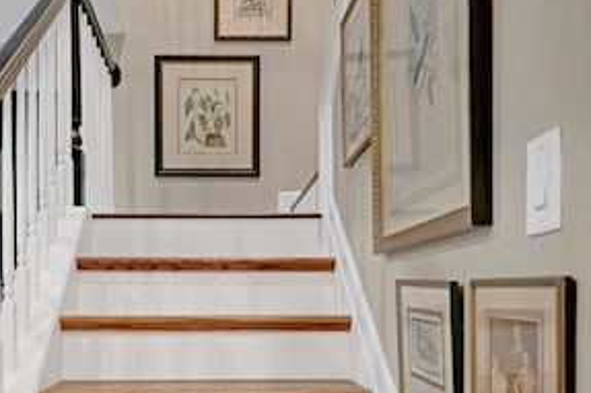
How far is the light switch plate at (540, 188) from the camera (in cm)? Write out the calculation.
Opposite edges: (543, 133), (542, 235)
Real span ≈ 13.9 cm
Span in pixels = √((543 - 542)² + (235 - 133)²) = 102 px
Focal length ≈ 720 px
Distance from the camera = focal length · real span / span in pixels = 720 · 13.9 / 102 = 98.1 cm
